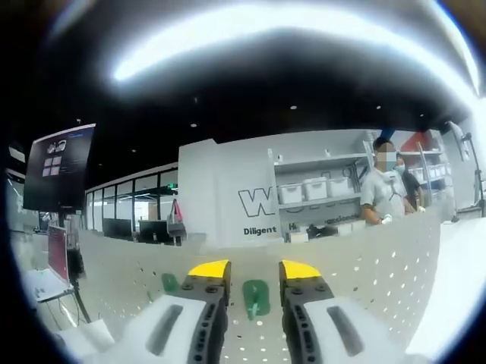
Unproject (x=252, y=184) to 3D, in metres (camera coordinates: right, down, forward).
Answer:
(-0.001, -0.042, 2.746)

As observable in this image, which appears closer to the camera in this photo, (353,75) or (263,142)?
(353,75)

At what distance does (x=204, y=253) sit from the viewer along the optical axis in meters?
0.149

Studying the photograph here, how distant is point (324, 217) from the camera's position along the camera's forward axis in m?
2.346

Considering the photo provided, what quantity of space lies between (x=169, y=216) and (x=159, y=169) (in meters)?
1.819

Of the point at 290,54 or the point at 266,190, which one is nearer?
the point at 290,54

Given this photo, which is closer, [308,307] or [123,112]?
[308,307]

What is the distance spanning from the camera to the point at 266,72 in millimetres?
1571

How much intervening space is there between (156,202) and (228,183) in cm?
234.1

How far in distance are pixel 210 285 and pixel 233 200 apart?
2.676 m

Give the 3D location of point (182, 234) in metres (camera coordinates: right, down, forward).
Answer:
(-1.194, 0.806, 2.450)

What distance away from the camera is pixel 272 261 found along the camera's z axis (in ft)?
0.451

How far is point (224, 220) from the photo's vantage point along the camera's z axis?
2679mm

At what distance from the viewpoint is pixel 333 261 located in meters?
0.128

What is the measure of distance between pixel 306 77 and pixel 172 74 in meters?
1.674

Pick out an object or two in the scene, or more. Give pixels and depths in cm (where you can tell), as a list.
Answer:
- green hook (256, 294): 13.3 cm
- plate (365, 281): 11.7 cm
- hanging monitor (59, 163)

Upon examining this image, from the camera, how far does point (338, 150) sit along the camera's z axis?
2.634 m

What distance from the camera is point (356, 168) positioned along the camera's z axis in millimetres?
2484
